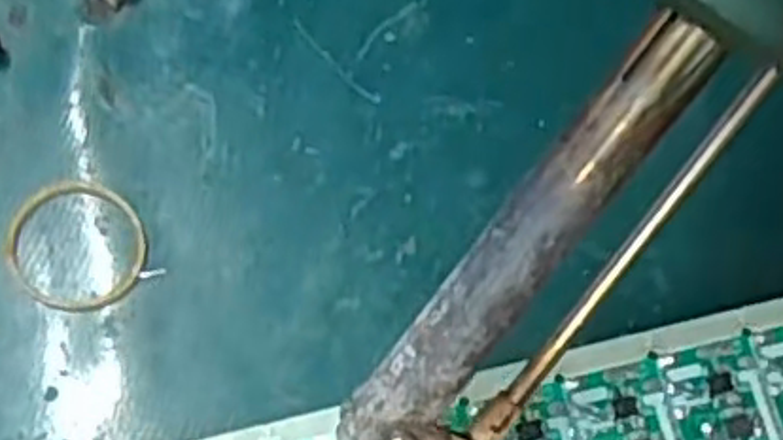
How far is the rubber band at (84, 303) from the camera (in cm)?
23.0
